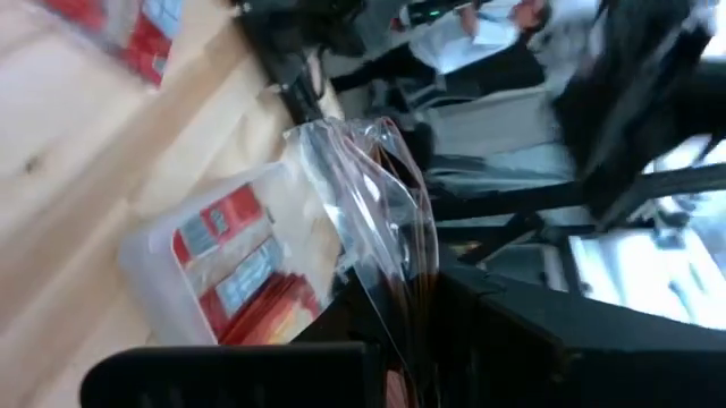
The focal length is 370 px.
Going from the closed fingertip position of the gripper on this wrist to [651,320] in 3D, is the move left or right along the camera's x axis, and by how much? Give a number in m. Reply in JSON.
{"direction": "right", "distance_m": 0.028}

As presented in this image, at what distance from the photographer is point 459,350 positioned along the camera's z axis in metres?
0.06

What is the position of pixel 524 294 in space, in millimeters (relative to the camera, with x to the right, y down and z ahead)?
(28, 15, 64)

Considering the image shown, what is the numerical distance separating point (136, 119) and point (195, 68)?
11.1 cm

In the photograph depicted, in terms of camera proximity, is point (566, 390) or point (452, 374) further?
point (452, 374)

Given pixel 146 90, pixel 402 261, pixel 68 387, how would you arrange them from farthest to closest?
pixel 146 90
pixel 68 387
pixel 402 261

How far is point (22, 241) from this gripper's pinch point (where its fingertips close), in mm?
262

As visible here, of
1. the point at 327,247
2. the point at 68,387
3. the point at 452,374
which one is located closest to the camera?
the point at 452,374

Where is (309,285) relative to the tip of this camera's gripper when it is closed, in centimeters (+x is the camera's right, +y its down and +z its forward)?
(-8.5, 8.2, 37.0)

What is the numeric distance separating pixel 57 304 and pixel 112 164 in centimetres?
11.7

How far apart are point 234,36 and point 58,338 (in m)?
0.40

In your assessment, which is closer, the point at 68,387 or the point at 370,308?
the point at 370,308

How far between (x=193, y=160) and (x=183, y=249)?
0.417 ft

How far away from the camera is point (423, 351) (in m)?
0.08

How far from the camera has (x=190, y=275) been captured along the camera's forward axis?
30.5 cm

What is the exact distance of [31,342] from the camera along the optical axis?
230mm

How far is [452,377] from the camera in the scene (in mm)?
63

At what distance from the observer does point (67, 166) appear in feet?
0.88

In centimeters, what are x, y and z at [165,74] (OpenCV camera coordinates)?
(-20.4, -13.5, 36.9)

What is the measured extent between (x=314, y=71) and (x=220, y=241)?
399 millimetres

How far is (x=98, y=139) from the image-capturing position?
296 mm

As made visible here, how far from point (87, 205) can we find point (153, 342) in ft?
0.42

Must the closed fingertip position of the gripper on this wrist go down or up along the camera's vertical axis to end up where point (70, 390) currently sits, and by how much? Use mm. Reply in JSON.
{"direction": "down", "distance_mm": 105}

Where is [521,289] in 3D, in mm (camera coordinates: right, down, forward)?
(28, 15, 67)

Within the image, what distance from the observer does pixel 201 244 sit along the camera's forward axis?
0.33m

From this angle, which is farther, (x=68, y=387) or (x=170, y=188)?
(x=170, y=188)

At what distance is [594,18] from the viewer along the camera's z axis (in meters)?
0.36
